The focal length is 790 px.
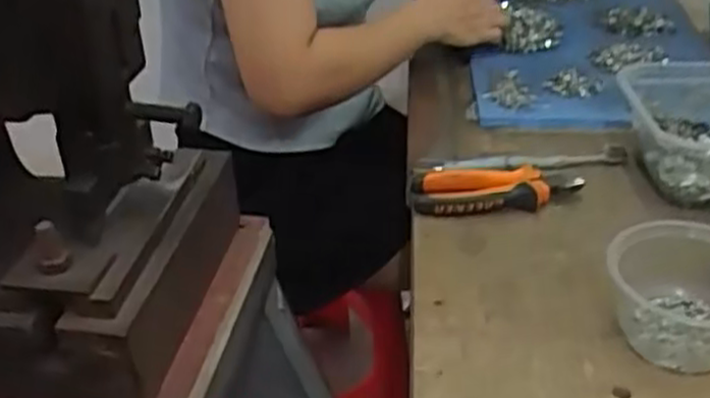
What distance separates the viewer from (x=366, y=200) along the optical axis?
0.924m

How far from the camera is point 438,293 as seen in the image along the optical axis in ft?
1.947

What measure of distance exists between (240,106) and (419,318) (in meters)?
0.446

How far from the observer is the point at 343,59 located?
0.836 metres

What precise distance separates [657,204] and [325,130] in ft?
1.341

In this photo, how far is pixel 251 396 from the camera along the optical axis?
2.785 feet

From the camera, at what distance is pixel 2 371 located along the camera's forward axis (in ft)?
1.818

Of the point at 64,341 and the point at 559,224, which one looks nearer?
the point at 64,341

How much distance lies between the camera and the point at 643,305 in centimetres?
55.7

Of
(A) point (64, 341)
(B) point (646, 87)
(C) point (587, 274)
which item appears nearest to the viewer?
(A) point (64, 341)

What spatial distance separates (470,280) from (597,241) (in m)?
0.128

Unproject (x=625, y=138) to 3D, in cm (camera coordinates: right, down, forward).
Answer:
(26.6, -5.9, 76.0)

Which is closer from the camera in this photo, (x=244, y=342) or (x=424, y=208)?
(x=424, y=208)

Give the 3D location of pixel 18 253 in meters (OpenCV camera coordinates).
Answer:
(-0.216, 0.036, 0.534)

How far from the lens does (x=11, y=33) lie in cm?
48.3

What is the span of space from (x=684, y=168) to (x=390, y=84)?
2.724ft

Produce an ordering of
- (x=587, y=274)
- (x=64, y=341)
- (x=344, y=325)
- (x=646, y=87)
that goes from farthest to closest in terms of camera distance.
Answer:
(x=344, y=325), (x=646, y=87), (x=587, y=274), (x=64, y=341)

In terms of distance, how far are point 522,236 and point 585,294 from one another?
0.089 meters

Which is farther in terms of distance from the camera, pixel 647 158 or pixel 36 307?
pixel 647 158

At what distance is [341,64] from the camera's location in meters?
0.842

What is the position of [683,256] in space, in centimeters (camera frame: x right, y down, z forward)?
(24.0, 4.2, 56.3)

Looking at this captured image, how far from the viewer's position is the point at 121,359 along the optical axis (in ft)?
1.742

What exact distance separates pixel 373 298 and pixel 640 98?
2.317 ft
